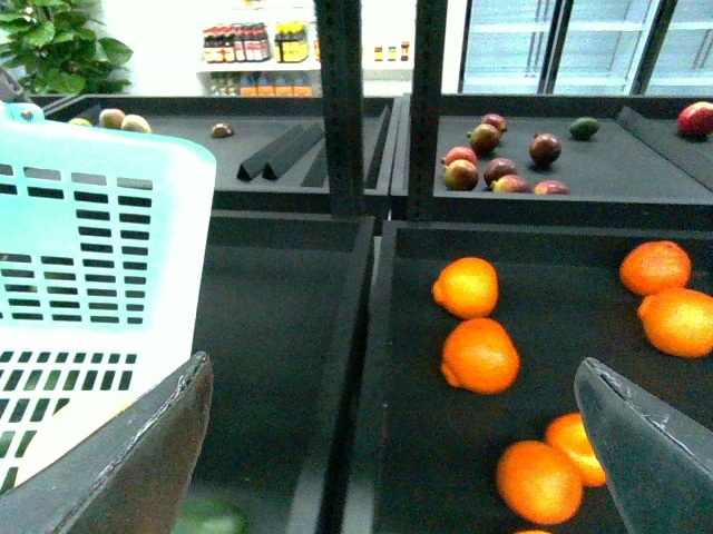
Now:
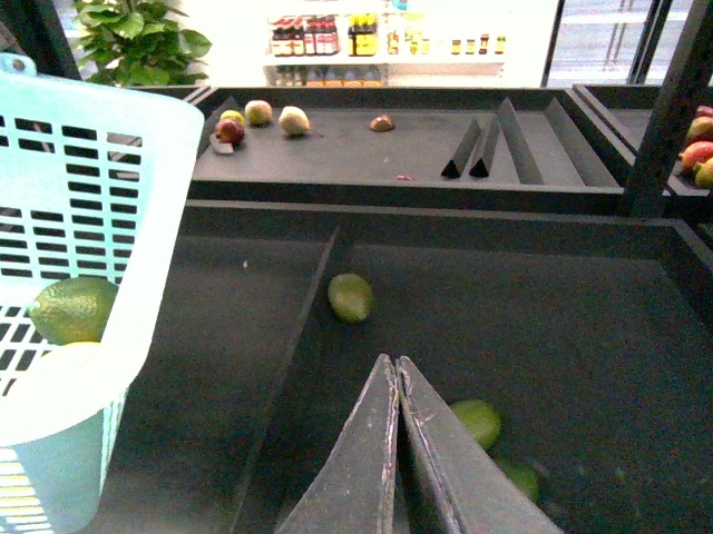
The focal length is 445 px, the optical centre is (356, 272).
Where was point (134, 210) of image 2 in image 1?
[145, 252]
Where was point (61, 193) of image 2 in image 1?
[72, 237]
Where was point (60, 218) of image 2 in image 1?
[71, 262]
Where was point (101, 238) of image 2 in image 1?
[113, 280]
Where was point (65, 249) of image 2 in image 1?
[76, 292]
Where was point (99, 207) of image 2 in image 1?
[110, 250]
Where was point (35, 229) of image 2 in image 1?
[45, 274]
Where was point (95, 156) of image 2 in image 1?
[105, 201]
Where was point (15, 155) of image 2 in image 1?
[24, 203]
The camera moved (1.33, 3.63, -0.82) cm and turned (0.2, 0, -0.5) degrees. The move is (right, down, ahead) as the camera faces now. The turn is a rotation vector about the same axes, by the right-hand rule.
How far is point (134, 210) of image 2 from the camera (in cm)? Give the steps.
Match in image 1: (145, 252)
Lens distortion: small
With the camera's turn undone = (145, 252) rotated by (-0.2, 0, 0.5) degrees = (145, 252)
Disparity in y = 252 - 210 = 42 px
Pixels from centre = 252 - 272 = -20 px
Depth = (focal length * move down - pixels from centre * move ahead) / disparity = (445 * 3.63 - (-20) * (-0.82)) / 42 = (1615.35 - 16.4) / 42 = 1598.95 / 42 = 38.1 cm
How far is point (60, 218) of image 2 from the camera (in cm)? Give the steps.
Match in image 1: (71, 262)
Lens distortion: small
With the camera's turn undone = (71, 262) rotated by (-0.2, 0, 0.5) degrees = (71, 261)
Disparity in y = 261 - 218 = 43 px
Pixels from centre = 261 - 272 = -11 px
Depth = (focal length * move down - pixels from centre * move ahead) / disparity = (445 * 3.63 - (-11) * (-0.82)) / 43 = (1615.35 - 9.02) / 43 = 1606.33 / 43 = 37.4 cm
